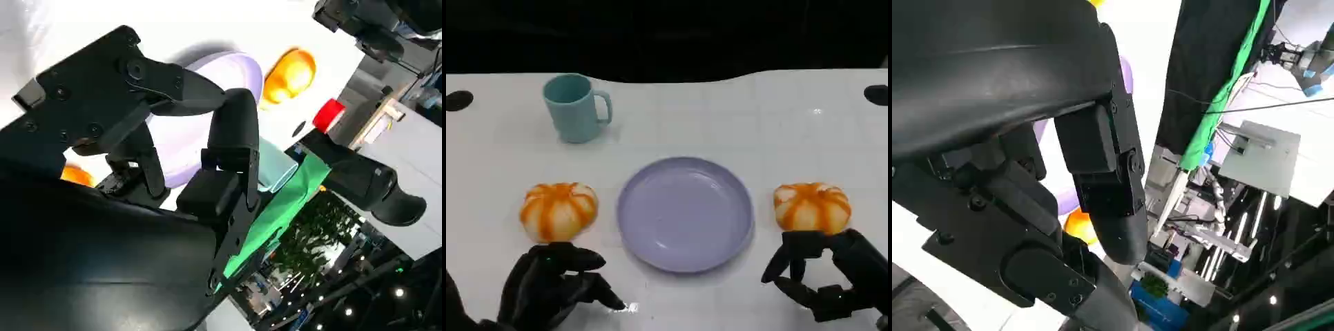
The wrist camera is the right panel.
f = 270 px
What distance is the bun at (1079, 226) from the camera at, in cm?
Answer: 37.6cm.
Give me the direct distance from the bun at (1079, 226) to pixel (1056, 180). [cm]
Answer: 8.1cm.
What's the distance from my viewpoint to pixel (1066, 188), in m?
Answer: 0.362m.
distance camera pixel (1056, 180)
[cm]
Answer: 33.6cm.
